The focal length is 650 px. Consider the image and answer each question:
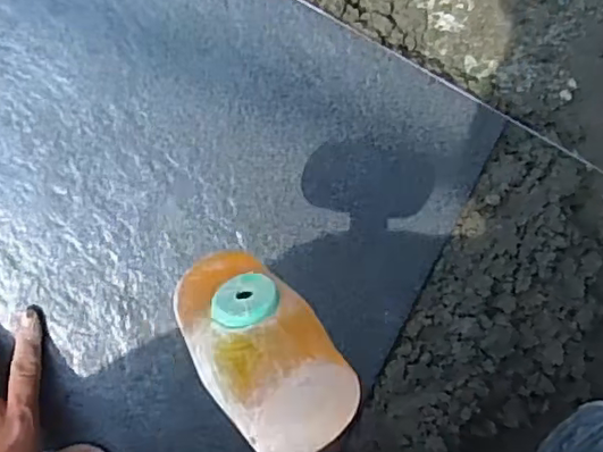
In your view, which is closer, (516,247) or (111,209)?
(111,209)

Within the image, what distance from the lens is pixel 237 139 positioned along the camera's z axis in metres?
0.504

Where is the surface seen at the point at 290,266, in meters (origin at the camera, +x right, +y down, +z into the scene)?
(-0.009, 0.031, 0.516)

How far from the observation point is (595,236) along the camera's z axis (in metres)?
0.608

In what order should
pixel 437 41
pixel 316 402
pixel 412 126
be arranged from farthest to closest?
pixel 437 41
pixel 412 126
pixel 316 402

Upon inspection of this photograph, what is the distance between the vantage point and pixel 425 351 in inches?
21.26

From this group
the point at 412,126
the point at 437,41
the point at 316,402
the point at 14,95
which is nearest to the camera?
the point at 316,402

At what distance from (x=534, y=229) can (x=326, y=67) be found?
0.721 feet

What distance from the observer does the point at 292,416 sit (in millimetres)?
254

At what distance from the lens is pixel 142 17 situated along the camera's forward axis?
0.488 meters

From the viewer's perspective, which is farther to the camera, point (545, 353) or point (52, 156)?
point (545, 353)

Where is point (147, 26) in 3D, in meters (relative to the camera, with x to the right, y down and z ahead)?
(-0.118, -0.152, 0.488)

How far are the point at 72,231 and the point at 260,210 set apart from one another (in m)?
0.144

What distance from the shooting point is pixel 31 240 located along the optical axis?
0.483 meters

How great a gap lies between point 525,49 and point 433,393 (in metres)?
0.315

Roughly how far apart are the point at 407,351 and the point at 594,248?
20.7cm

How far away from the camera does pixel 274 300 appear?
0.893 ft

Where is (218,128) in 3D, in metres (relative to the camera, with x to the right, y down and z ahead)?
(-0.064, -0.076, 0.501)

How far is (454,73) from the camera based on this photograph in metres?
0.580

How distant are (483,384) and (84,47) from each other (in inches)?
16.28

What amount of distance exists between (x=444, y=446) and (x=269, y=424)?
1.072 ft

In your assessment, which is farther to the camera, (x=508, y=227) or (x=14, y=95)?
(x=508, y=227)

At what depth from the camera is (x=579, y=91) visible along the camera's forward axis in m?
0.600
